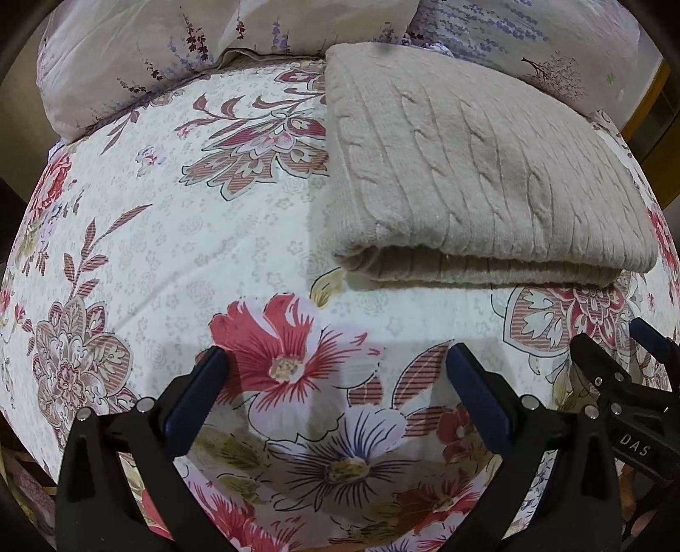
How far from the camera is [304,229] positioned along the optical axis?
12.9 cm

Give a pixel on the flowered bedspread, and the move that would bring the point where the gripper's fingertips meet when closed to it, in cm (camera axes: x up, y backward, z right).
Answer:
[191, 237], offset (5.8, 0.6, -8.2)

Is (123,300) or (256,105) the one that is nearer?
(123,300)

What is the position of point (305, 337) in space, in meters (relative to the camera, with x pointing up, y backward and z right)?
(-0.026, -0.114, -0.016)

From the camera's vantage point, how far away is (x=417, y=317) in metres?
0.12

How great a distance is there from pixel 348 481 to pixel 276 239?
0.12m

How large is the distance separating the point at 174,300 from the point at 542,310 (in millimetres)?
208

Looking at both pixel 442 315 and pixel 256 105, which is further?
pixel 256 105

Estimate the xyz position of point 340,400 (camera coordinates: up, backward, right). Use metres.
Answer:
(-0.053, -0.107, 0.000)

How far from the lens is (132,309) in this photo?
0.11 m

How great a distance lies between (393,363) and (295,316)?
49 millimetres

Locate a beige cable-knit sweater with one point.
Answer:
[475,169]

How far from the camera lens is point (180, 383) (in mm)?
75

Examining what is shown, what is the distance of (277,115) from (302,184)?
73mm

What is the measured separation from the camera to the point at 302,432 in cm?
10.1

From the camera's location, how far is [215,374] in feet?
0.31

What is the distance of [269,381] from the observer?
0.353ft

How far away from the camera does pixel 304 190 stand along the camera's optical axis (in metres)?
0.14
